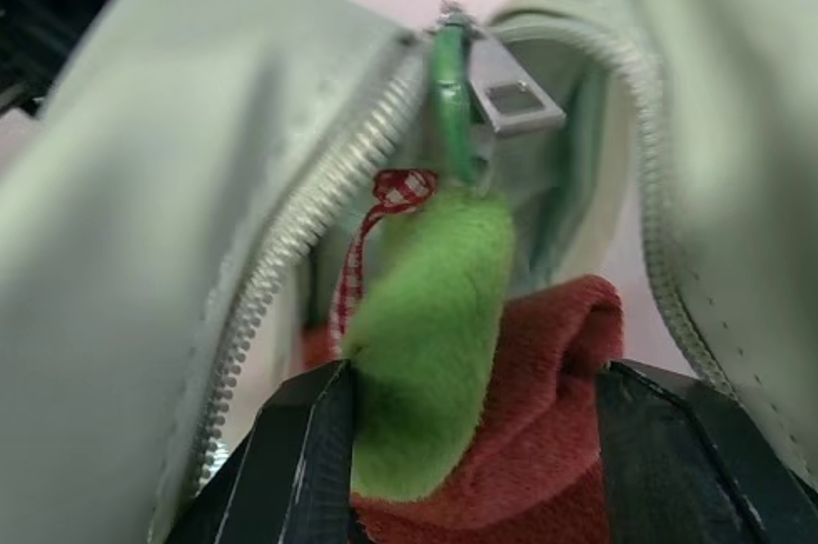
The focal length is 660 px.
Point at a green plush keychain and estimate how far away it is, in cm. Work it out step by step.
Pixel: (419, 341)
Endpoints: (387, 499), (470, 104)
Size in pixels = sqrt((470 - 387)^2 + (499 - 104)^2) = 404 px
Actual size ≈ 6.2 cm
Depth = focal length * actual size / size in pixels = 660 * 6.2 / 404 = 10.1 cm
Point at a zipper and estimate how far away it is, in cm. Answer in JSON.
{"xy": [610, 49], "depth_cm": 9.5}
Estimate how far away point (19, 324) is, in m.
0.066
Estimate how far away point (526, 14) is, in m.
0.101
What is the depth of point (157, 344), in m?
0.073
